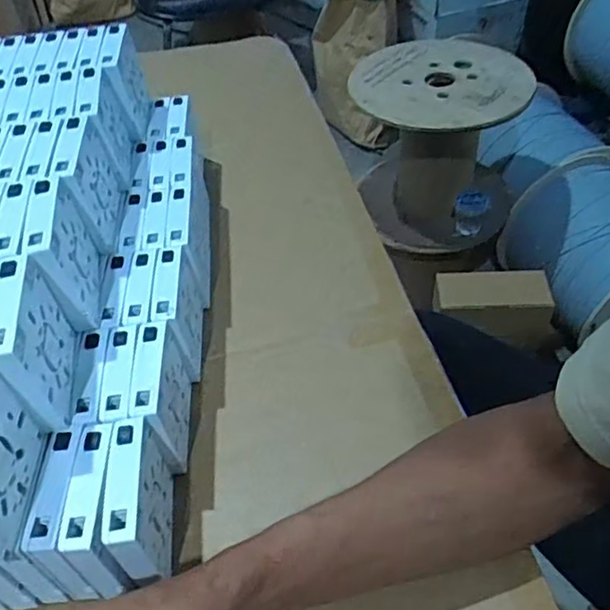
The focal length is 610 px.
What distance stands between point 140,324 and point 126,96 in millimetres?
272

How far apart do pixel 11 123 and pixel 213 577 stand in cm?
41.0

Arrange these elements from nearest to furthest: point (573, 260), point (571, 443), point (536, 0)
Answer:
1. point (571, 443)
2. point (573, 260)
3. point (536, 0)

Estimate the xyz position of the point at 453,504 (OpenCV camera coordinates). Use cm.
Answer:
(9.0, 12.0, 36.9)

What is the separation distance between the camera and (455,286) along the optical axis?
3.850 feet

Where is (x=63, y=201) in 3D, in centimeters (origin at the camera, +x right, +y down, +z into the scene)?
(-18.5, -7.9, 46.8)

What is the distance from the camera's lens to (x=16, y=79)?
1.856ft

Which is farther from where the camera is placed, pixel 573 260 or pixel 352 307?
pixel 573 260

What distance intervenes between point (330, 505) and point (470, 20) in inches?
72.97

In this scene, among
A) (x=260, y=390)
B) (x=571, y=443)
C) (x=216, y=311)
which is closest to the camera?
(x=571, y=443)

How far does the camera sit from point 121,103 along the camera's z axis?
0.605 metres

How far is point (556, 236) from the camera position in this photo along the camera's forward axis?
1.258m

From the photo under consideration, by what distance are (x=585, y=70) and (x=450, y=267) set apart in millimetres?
647

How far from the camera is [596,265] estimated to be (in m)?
1.210

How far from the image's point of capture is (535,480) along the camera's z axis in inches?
14.73

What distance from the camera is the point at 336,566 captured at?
1.170ft

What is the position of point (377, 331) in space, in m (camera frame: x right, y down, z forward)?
(0.065, 0.024, 0.550)

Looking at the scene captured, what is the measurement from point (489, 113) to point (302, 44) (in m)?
1.900

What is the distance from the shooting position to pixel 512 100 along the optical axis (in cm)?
111.7

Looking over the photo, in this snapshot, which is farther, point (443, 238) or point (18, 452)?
point (443, 238)

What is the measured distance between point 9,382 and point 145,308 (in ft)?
0.436

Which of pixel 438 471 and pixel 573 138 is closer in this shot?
pixel 438 471

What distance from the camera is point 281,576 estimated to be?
345 mm
